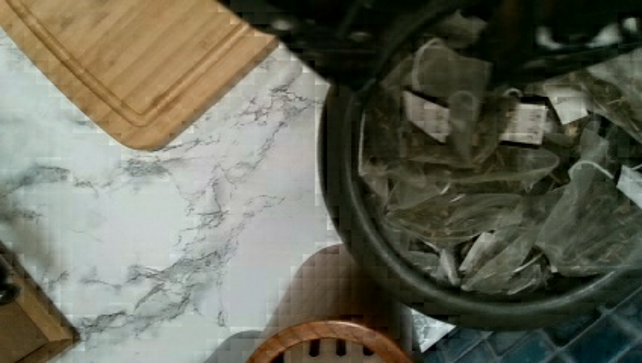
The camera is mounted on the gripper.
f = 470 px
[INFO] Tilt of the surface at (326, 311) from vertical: 2°
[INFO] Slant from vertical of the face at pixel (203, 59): 88°
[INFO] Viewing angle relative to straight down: 8°
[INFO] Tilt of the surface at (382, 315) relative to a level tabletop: 86°
